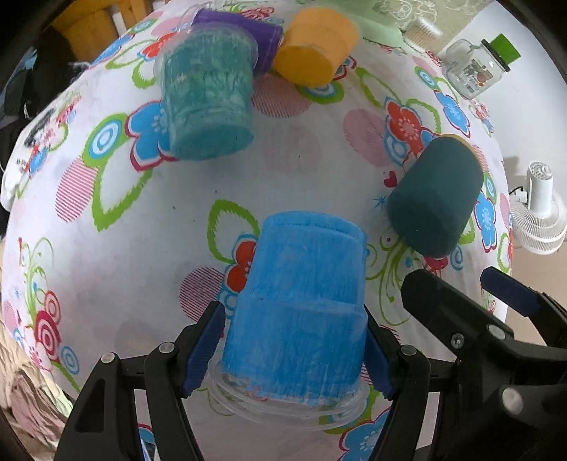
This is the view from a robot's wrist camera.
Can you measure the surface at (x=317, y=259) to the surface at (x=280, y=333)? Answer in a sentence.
The distance of the surface at (x=317, y=259) from the surface at (x=280, y=333) is about 30 millimetres.

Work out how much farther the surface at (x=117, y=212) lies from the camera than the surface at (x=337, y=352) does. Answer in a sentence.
The depth gap between the surface at (x=337, y=352) and the farther surface at (x=117, y=212) is 54 millimetres.

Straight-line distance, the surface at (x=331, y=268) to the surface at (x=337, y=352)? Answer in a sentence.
The surface at (x=331, y=268) and the surface at (x=337, y=352) are 31 millimetres apart.

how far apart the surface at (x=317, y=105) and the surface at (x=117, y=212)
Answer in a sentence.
The straight-line distance between the surface at (x=317, y=105) and the surface at (x=117, y=212) is 185 millimetres.

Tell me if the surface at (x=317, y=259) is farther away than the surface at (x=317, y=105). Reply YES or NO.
NO.

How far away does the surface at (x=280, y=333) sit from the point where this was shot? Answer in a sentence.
The z-distance from the camera to the surface at (x=280, y=333) is 71 millimetres.

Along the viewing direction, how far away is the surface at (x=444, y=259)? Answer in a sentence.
The range from the camera to the surface at (x=444, y=259) is 171 millimetres.

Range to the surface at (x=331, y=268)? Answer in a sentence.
The z-distance from the camera to the surface at (x=331, y=268) is 80 millimetres.

